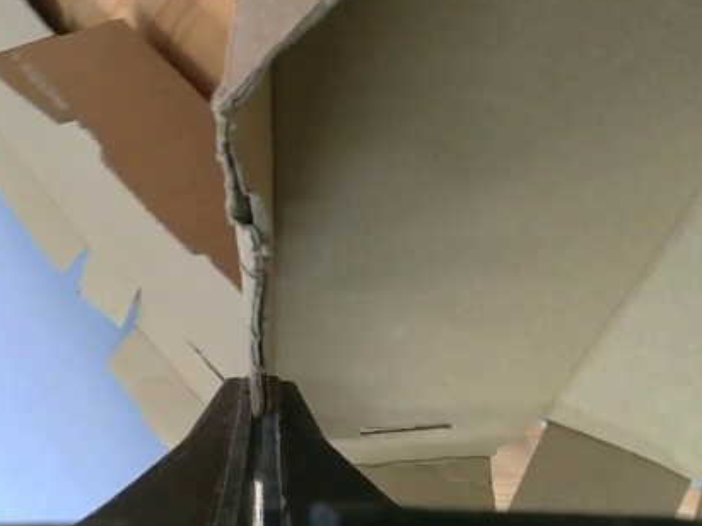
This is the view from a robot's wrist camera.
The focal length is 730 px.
From where this photo was taken, how far away is point 532,93, in mm?
Maybe 157 mm.
From where this photo was taken, how far away is point 588,58, in mm?
Maybe 156 mm.
From where this photo was taken, how far away is point 405,344, in mm?
Maybe 204 mm.
